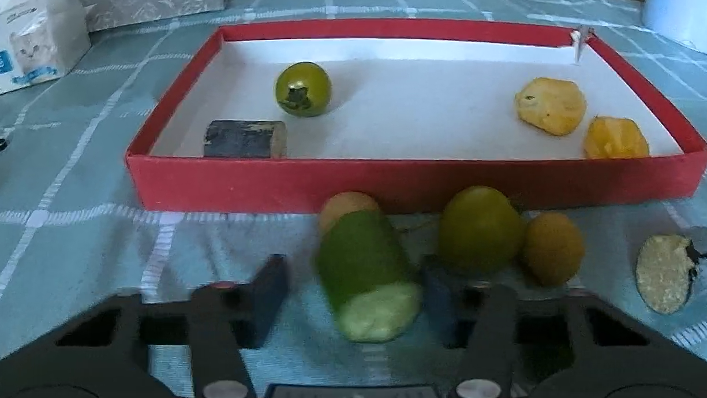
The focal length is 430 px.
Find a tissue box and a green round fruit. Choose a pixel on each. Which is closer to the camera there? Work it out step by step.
Tissue box: pixel (38, 41), depth ~ 31.7 cm
Green round fruit: pixel (304, 85), depth ~ 25.0 cm
Depths: 25.0 < 31.7
Closer: green round fruit
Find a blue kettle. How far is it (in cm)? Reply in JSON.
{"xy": [692, 7], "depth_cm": 44.4}
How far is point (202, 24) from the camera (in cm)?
44.5
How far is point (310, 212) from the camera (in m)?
0.200
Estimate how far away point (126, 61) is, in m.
0.371
